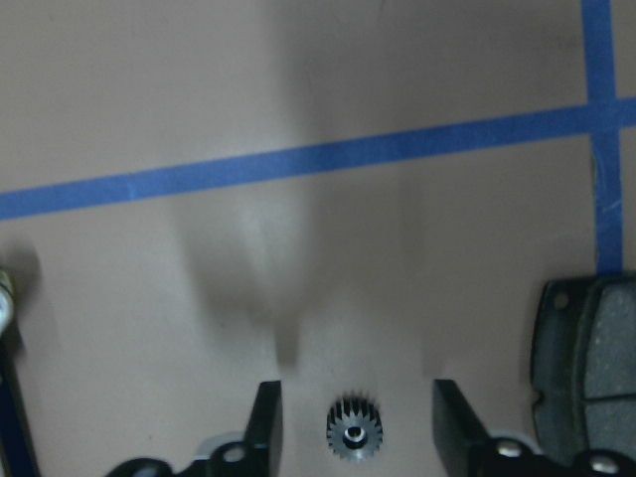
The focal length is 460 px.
Pixel x=32, y=198: less than 28 cm from camera? (Y/N)
=> Y.
Q: distance between pixel x=343, y=439 and pixel x=556, y=90? Measure in cm.
=> Approx. 15 cm.
Please tell me the depth of pixel x=157, y=396 as seen from the camera. Measure in cm.
=> Approx. 18 cm.
